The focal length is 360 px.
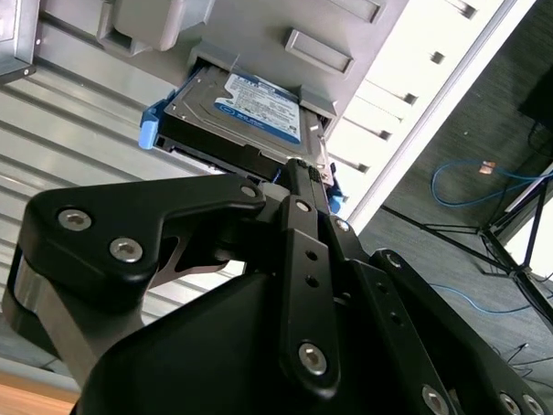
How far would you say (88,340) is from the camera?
0.215ft

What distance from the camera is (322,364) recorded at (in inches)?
2.57

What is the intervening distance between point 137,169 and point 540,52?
1.222 meters

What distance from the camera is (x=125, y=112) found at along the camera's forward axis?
1.133ft

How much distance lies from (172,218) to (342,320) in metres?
0.049

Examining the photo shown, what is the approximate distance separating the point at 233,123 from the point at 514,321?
1885 mm

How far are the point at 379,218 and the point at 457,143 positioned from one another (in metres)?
0.377

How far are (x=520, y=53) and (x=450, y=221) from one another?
61.5 centimetres

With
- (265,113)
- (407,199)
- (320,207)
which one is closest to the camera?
(320,207)

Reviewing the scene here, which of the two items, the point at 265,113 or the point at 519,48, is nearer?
the point at 265,113

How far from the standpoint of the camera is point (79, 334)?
6.7 cm

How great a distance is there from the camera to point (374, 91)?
12.95 inches

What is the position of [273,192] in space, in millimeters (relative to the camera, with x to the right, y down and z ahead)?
(-1, -6, 134)

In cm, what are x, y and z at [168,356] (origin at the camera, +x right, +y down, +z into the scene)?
(-1.8, 2.5, 6.1)

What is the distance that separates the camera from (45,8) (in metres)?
0.298

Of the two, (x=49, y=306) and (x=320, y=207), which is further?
(x=320, y=207)

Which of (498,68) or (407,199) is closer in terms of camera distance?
(498,68)

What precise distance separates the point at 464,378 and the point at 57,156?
1.337 feet

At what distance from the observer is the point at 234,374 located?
6.3 cm

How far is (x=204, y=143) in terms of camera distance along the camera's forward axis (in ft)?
0.635

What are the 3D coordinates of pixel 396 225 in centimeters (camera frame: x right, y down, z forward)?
(46.4, 6.9, 140.7)

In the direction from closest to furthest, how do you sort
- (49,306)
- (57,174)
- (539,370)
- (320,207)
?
1. (49,306)
2. (320,207)
3. (57,174)
4. (539,370)

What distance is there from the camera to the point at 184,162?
0.372 m
